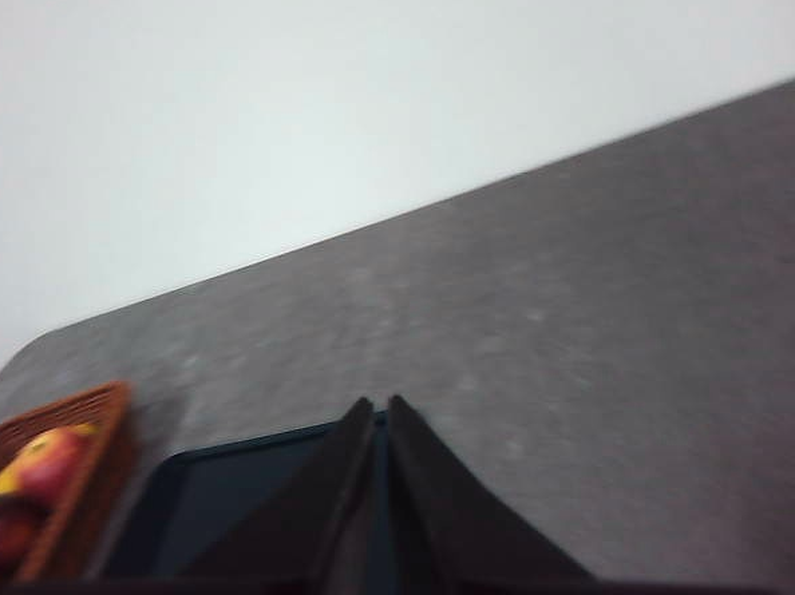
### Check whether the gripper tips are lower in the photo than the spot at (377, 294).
Yes.

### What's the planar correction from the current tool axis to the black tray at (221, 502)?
128 millimeters left, 283 millimeters down.

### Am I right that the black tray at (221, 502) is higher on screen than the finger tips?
No.

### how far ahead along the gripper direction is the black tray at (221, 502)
290 millimeters.

